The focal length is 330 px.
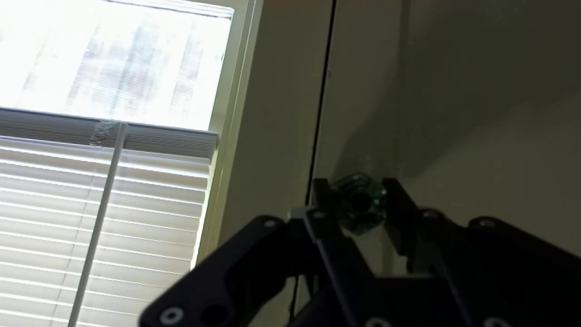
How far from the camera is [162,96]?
61.5cm

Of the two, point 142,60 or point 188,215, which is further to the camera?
point 142,60

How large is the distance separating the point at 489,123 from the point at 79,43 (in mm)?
717

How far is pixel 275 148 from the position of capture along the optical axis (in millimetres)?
200

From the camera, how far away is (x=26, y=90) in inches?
24.03

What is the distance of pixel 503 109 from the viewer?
0.694ft

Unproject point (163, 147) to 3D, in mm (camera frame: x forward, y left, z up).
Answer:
(518, 202, 26)

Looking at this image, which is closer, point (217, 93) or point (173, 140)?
point (173, 140)

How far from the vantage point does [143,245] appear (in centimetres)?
49.8

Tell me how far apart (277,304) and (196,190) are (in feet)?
1.156

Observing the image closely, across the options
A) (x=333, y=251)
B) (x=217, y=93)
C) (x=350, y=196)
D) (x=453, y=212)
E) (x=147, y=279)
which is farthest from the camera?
(x=217, y=93)

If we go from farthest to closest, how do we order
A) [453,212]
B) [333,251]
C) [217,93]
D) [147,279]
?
[217,93] → [147,279] → [453,212] → [333,251]

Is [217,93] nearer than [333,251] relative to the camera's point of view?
No

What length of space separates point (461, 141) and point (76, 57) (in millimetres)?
695

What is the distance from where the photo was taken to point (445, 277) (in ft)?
0.290

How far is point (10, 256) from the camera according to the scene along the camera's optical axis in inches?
19.61

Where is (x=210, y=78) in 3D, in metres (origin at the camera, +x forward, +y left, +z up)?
(0.625, 0.154, 0.162)

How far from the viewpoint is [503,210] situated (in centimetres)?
19.6

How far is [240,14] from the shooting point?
25.31 inches

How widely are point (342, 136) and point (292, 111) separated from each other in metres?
0.034

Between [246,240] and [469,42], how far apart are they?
203 millimetres

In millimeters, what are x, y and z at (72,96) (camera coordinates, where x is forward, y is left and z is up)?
(610, 404, 126)

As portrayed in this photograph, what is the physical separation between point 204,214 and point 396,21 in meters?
0.392
